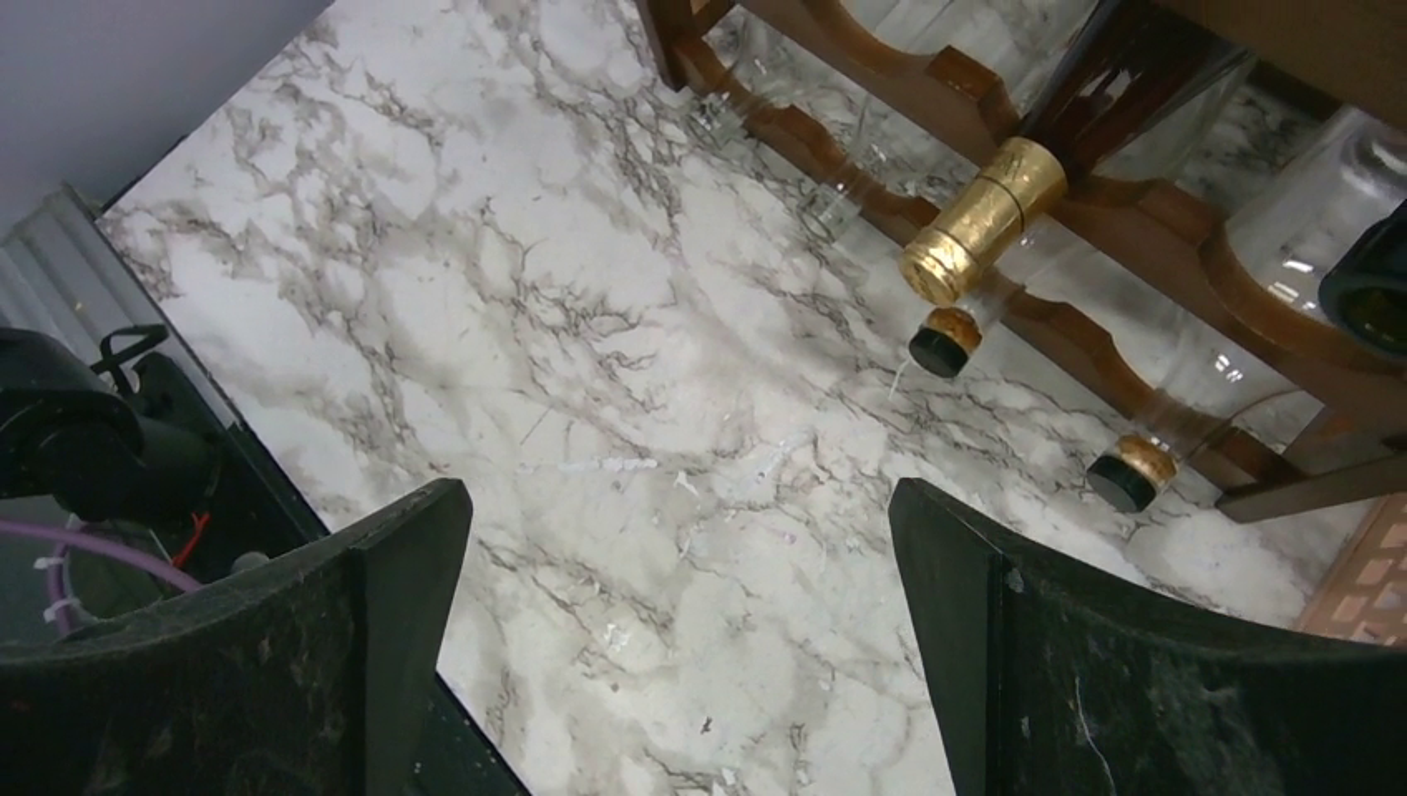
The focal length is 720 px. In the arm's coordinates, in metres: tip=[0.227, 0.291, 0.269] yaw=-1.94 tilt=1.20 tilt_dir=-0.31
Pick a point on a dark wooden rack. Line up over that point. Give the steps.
Dark wooden rack: at (1145, 223)
Spot straight below the gripper: (779, 586)
Gap right in the picture: about 0.149 m
Gap up in the picture: about 0.112 m
Picture right, in the arm's axes = (cos(yaw), sin(yaw)) = (cos(-1.94), sin(-1.94)) = (-0.361, -0.933)
Picture up, in the arm's axes = (-sin(yaw), cos(yaw)) = (0.933, -0.361)
Move = gap right * picture right + gap up * picture up = 0.149 * (-0.361, -0.933) + 0.112 * (0.933, -0.361) = (0.051, -0.179) m
New position = tip + move = (0.227, 0.291) + (0.051, -0.179) = (0.278, 0.112) m
Distance to move = sqrt(0.051^2 + (-0.179)^2) = 0.186 m
Lined up before moving (within 0.02 m)? 0.186 >= 0.02, so no
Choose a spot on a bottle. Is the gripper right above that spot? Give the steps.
Bottle: at (1306, 232)
Spot straight below the gripper: (779, 586)
Gap right in the picture: about 0.255 m
Gap up in the picture: about 0.148 m
Picture right, in the arm's axes = (cos(yaw), sin(yaw)) = (cos(-1.94), sin(-1.94)) = (-0.361, -0.933)
Picture up, in the arm's axes = (-sin(yaw), cos(yaw)) = (0.933, -0.361)
Move = gap right * picture right + gap up * picture up = 0.255 * (-0.361, -0.933) + 0.148 * (0.933, -0.361) = (0.046, -0.291) m
New position = tip + move = (0.227, 0.291) + (0.046, -0.291) = (0.273, 0.000) m
Distance to move = sqrt(0.046^2 + (-0.291)^2) = 0.295 m
Lined up (within 0.02 m)? 0.295 >= 0.02, so no
